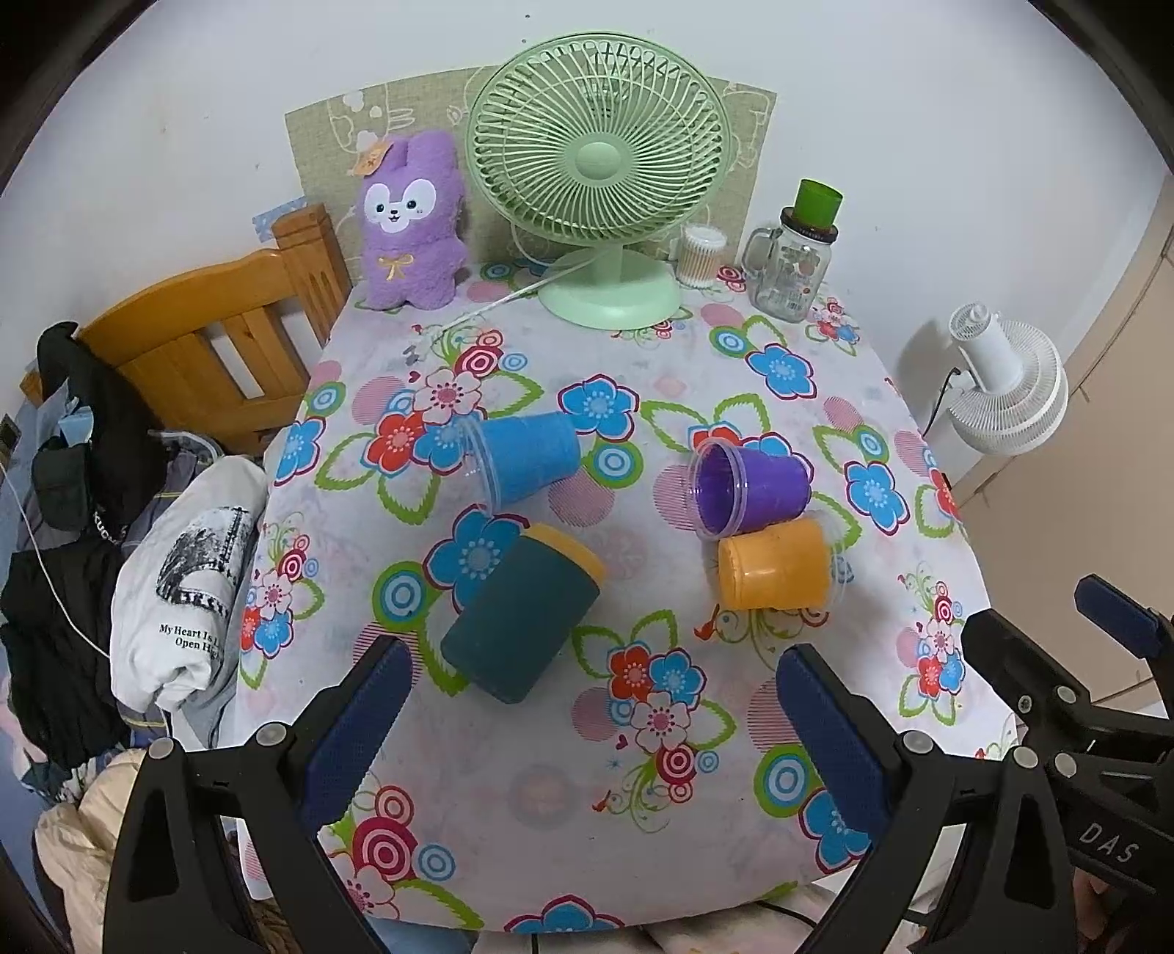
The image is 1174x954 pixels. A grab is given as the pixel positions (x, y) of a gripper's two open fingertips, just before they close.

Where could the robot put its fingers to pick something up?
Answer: [[475, 583], [577, 652]]

